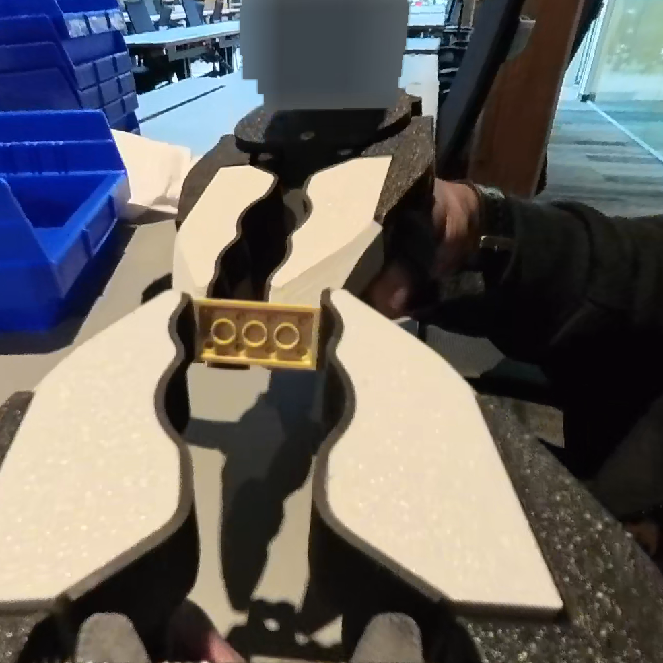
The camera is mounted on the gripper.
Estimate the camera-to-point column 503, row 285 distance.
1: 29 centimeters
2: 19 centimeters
1
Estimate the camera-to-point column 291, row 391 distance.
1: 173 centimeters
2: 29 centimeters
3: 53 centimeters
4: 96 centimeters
2
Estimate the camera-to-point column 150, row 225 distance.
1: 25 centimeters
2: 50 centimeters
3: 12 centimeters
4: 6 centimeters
2
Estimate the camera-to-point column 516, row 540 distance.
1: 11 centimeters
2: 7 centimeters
2
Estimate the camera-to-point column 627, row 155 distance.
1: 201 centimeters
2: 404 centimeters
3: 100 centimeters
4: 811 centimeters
2
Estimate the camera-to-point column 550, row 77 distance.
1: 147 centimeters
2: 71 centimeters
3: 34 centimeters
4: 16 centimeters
1
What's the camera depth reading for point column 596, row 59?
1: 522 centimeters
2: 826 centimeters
1
